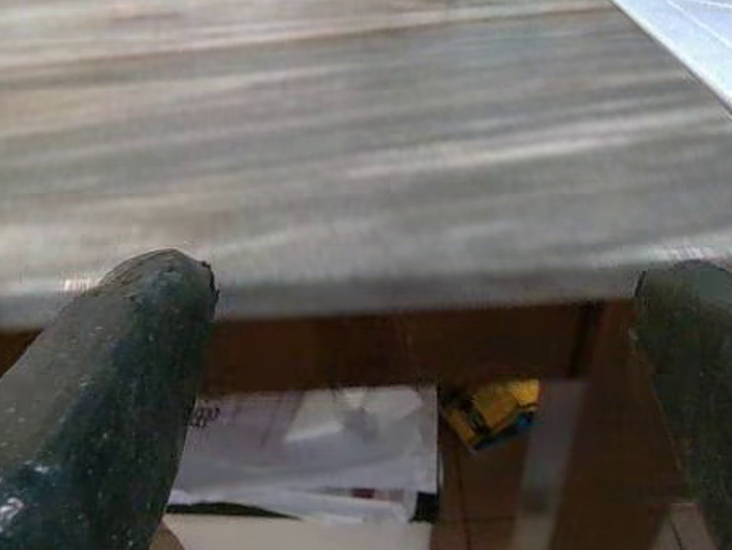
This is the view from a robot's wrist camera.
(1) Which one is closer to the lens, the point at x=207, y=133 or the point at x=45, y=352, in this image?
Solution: point at x=45, y=352
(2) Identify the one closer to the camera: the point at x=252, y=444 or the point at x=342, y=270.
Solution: point at x=342, y=270
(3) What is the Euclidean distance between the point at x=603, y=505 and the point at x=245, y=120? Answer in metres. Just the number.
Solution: 0.254
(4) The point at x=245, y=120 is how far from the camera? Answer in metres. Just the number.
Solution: 0.283
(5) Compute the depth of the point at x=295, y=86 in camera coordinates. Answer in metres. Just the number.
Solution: 0.310
